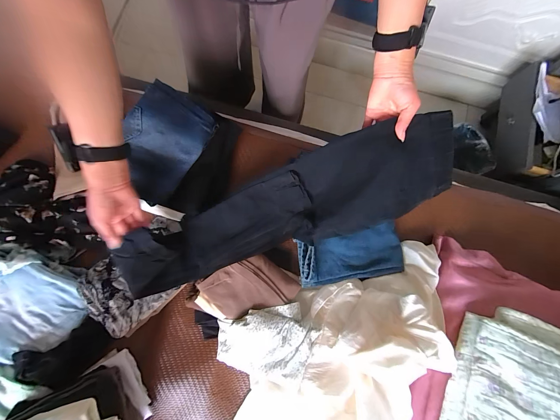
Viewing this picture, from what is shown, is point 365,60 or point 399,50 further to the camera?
point 365,60

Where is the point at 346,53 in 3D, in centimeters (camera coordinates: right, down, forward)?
(30.3, -71.4, 109.3)

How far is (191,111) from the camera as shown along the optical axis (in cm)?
51.3

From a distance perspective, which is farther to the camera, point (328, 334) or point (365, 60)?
point (365, 60)

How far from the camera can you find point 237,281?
0.538 m

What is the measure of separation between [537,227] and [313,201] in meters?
0.597

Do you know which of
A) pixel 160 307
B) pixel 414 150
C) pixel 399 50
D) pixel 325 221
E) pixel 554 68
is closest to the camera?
pixel 399 50

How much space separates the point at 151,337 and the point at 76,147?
457mm

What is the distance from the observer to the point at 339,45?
1.094 metres

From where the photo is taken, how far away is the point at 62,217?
0.578 metres

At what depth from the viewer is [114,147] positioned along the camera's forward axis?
0.365m

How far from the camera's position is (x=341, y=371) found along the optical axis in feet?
1.564

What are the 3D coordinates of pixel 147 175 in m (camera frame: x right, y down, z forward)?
(-0.284, -0.074, 0.513)

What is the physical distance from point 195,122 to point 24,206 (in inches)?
17.06

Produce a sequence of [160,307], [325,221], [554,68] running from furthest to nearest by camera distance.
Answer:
[554,68]
[160,307]
[325,221]

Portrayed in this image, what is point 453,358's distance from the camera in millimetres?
457

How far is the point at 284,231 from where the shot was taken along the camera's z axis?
1.864 ft

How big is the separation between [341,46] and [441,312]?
3.703ft

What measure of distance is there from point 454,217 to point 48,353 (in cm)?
98.7

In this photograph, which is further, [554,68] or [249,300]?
[554,68]

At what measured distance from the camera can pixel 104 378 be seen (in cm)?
48.5

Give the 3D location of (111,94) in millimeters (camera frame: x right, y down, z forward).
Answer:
(-234, -160, 332)

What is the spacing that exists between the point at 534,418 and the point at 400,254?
1.059 feet
